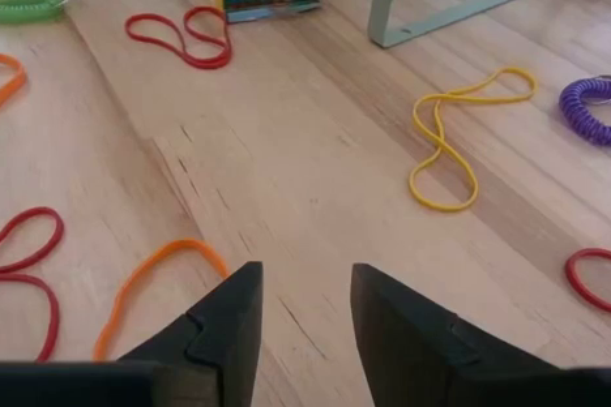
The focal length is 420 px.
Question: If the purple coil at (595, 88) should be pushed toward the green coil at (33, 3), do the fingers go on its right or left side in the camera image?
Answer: Right.

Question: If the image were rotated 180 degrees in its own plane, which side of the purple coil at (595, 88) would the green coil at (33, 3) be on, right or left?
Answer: Right.

